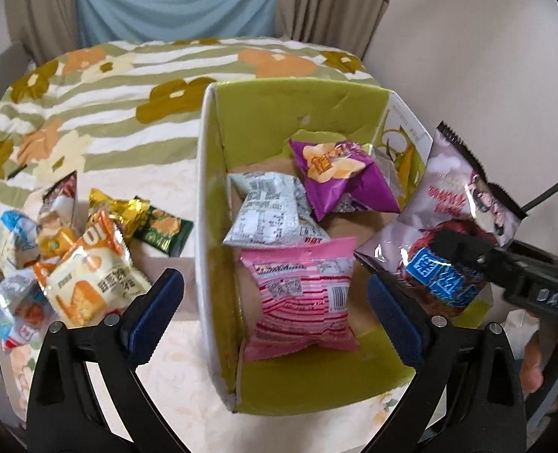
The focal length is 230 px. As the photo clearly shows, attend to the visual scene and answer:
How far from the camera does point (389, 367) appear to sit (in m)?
0.150

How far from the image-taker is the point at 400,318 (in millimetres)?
75

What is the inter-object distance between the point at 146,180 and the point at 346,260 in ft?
0.962

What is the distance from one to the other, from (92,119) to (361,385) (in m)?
0.924

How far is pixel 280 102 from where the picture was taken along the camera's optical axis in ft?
0.829

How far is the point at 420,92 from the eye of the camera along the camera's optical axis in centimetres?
72.5

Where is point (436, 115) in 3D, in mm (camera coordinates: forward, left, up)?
(675, -625, 420)

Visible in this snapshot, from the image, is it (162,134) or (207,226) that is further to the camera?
(162,134)

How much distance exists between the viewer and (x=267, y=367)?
17.5 centimetres

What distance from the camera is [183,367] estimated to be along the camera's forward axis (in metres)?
0.210

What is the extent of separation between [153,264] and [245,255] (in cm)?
11.2

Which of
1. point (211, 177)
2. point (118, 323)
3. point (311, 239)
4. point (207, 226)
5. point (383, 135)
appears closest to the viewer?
point (118, 323)

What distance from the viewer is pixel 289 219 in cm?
21.7

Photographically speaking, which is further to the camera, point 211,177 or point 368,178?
point 368,178

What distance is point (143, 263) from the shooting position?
0.230 metres

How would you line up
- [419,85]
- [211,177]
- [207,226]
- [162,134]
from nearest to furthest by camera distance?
1. [207,226]
2. [211,177]
3. [162,134]
4. [419,85]

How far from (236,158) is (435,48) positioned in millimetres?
945

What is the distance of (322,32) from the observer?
945 mm

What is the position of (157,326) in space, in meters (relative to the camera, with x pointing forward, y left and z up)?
(0.079, 0.049, -0.042)

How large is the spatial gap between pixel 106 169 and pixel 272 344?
59.8 cm

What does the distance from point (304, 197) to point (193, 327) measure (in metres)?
0.190

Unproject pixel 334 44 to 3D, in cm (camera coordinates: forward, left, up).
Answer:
(103.2, -33.4, 106.7)

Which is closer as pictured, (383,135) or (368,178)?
(368,178)
